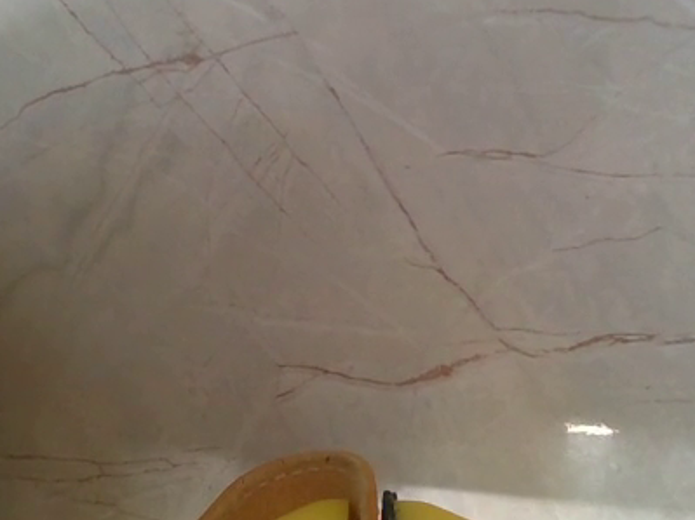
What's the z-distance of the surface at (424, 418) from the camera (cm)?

Somewhere near 9.9 centimetres.

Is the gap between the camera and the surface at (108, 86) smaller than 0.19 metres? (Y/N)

Y

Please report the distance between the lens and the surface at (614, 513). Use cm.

9.8 centimetres or so.

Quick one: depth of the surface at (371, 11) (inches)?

Roughly 3.3 inches.

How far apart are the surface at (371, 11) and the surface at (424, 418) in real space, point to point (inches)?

My estimate is 2.2 inches.

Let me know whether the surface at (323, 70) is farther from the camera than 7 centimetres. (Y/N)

Y

